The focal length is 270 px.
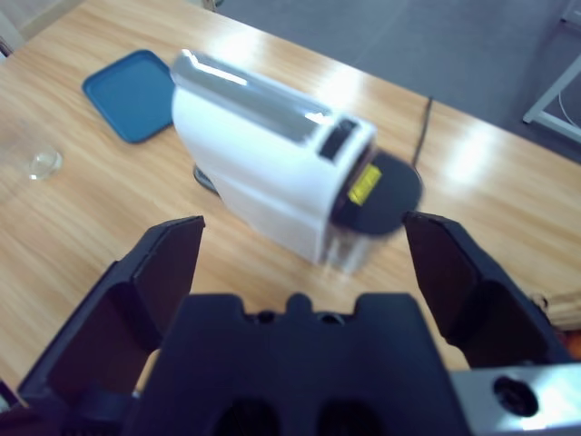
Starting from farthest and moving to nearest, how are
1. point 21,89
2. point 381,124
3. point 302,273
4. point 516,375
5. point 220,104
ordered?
point 21,89 → point 381,124 → point 302,273 → point 220,104 → point 516,375

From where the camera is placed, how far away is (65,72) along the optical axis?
0.594m

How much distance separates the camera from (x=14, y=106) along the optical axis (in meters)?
0.559

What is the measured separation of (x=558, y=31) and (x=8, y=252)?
3200 mm

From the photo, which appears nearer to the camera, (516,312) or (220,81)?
(516,312)

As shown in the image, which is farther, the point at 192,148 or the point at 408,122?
the point at 408,122

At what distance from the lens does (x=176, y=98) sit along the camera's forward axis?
0.268 meters

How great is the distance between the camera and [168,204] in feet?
1.515

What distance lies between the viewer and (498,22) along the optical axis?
1895 millimetres

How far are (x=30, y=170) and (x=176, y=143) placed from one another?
0.273 metres

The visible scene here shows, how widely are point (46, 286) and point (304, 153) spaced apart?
459 mm

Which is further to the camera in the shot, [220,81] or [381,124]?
[381,124]

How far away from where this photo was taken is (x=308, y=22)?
190.4cm

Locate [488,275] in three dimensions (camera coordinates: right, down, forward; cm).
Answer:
(5.1, 1.2, 7.2)

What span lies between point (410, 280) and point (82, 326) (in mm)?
413

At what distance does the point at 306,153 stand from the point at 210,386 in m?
0.211

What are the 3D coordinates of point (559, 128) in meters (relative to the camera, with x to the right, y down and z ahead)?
(1.429, -0.561, 1.429)

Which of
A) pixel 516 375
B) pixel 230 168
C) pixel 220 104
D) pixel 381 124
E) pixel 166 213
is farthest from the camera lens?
pixel 381 124

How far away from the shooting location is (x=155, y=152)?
505mm

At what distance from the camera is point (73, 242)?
437 millimetres

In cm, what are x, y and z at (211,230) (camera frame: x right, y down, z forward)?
(-14.3, -0.1, 44.2)

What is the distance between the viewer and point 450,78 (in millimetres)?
1664

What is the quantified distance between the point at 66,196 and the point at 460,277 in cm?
60.6
